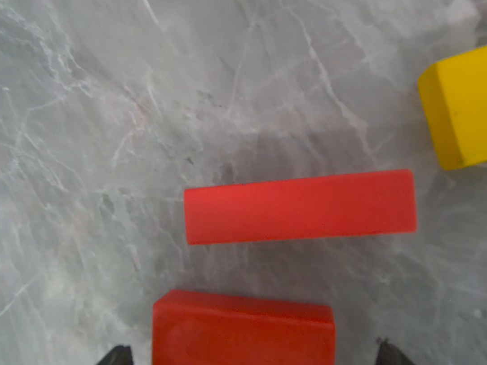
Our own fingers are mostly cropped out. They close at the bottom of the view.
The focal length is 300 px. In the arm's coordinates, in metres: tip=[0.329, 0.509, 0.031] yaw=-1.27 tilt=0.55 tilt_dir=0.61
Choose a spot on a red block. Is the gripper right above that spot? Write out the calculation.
Red block: pixel (243, 355)
Going straight down, the gripper lands at: (244, 363)
Offset right in the image ≈ 0.000 m
Offset up in the image ≈ 0.002 m
Image right, in the arm's axes = (cos(yaw), sin(yaw)) = (cos(-1.27), sin(-1.27)) = (0.296, -0.955)
Image up, in the arm's axes = (-sin(yaw), cos(yaw)) = (0.955, 0.296)
Move = offset right · image right + offset up · image up = 0.000 · (0.296, -0.955) + 0.002 · (0.955, 0.296) = (0.002, 0.001) m
Goal = tip + move = (0.329, 0.509) + (0.002, 0.001) = (0.331, 0.510) m
Distance to move = √(0.002² + 0.001²) = 0.002 m
Lined up (within 0.02 m)? 0.002 < 0.02, so yes
